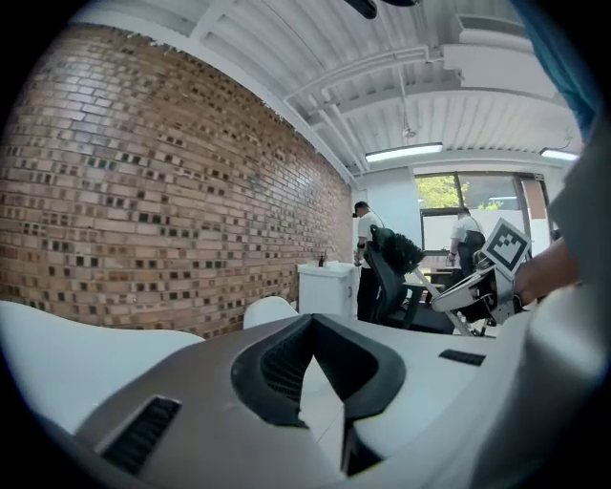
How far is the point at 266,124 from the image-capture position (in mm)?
1221

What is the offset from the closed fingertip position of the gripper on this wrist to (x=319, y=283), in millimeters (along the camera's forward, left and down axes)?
(1363, -91, 393)

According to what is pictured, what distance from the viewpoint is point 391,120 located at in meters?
1.715

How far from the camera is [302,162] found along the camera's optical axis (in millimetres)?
1720

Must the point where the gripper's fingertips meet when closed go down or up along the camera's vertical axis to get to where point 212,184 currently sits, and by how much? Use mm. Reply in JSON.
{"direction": "up", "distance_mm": 446}

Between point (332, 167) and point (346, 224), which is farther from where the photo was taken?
point (346, 224)

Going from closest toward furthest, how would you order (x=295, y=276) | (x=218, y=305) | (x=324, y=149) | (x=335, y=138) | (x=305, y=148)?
(x=218, y=305), (x=295, y=276), (x=305, y=148), (x=324, y=149), (x=335, y=138)

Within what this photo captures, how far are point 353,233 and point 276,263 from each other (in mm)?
2359

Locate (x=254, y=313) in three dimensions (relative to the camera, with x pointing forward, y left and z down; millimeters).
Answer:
(906, 387, 511)

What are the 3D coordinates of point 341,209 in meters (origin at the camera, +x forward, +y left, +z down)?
(2.735, -0.611, -0.608)

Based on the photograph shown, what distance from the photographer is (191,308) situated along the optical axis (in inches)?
28.44

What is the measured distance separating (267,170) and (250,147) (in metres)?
0.264

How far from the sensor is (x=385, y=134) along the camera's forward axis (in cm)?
204.4

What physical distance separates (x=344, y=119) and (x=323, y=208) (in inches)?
51.32

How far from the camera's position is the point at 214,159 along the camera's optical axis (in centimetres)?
84.9

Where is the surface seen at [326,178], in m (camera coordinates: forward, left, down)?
(2.245, -0.264, -1.030)

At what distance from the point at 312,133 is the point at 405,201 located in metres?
2.298

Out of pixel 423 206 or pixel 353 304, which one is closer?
pixel 353 304

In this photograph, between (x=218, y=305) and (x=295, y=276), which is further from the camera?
(x=295, y=276)

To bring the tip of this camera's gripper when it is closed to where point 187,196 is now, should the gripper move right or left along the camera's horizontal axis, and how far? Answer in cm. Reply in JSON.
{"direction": "left", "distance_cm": 77.9}

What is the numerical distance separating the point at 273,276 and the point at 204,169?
3.453 feet

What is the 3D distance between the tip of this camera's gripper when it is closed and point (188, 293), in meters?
1.026

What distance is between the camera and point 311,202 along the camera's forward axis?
1.879 metres

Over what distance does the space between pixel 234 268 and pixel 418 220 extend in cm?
324.3

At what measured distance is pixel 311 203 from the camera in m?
1.878

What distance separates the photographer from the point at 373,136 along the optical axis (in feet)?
7.045

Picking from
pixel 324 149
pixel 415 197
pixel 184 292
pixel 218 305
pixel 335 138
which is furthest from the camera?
pixel 415 197
